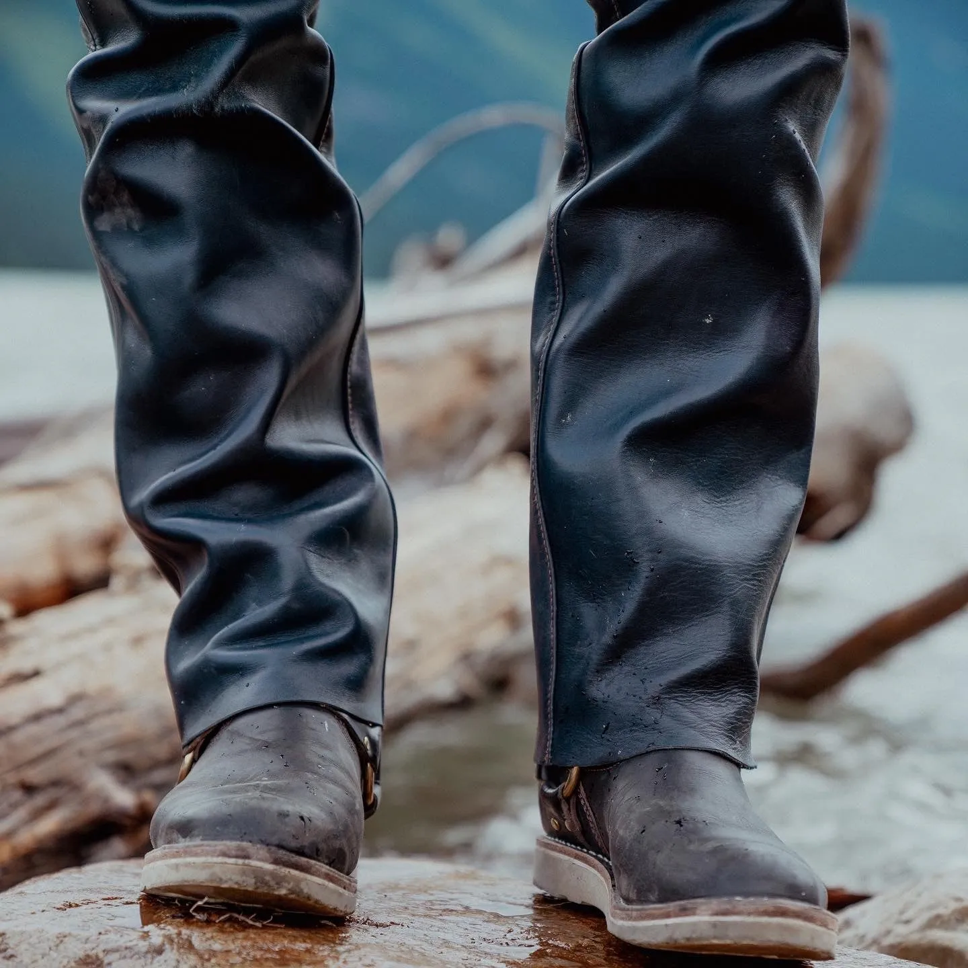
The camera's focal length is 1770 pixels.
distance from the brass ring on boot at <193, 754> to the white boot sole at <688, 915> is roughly 30.4 cm
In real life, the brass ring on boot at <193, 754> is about 4.1 cm long.
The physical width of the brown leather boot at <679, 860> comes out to 11.0 cm.
